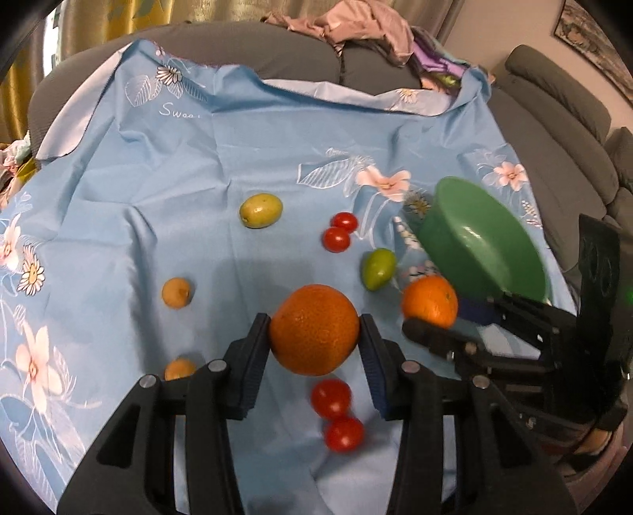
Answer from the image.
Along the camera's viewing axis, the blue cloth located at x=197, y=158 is 25.2cm out.
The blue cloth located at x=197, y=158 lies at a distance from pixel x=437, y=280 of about 28.5cm.
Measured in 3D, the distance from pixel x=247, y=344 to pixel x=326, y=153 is 34.5cm.
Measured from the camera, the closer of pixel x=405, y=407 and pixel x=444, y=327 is pixel x=405, y=407.
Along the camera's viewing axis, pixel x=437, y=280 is 15.0cm out.
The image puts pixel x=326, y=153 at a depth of 36.6cm.
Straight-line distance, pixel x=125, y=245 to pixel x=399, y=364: 22.3cm.
